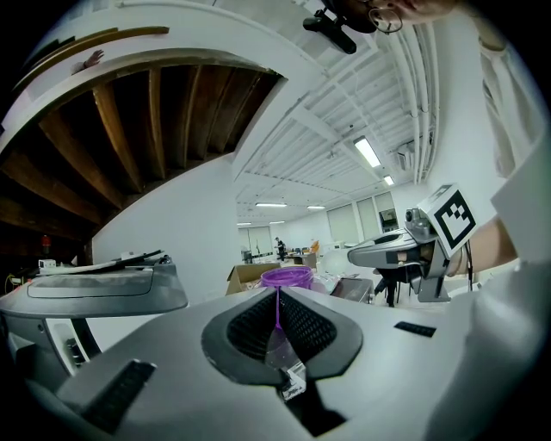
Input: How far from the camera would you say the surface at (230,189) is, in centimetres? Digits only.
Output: 184.3
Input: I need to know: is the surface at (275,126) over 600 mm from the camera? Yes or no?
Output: Yes
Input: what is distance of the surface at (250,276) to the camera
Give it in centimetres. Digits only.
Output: 121.0
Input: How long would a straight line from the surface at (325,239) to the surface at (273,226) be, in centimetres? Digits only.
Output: 219.9
